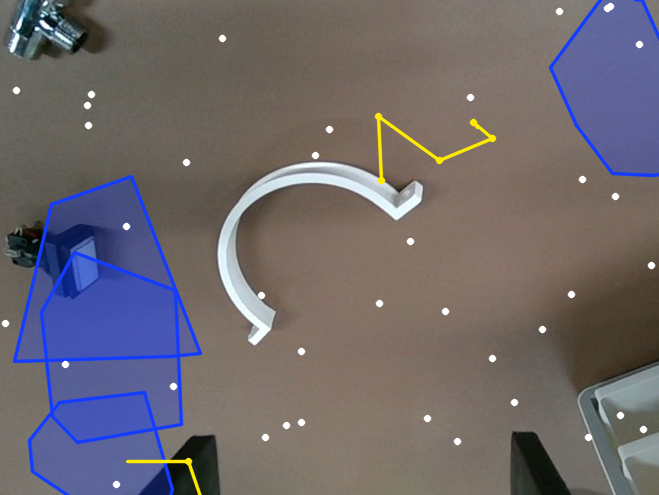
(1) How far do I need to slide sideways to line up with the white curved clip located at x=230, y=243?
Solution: Left: 12.1 cm
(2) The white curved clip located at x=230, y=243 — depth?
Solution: About 38.5 cm
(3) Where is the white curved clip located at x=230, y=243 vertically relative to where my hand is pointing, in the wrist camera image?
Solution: Up: 5.2 cm
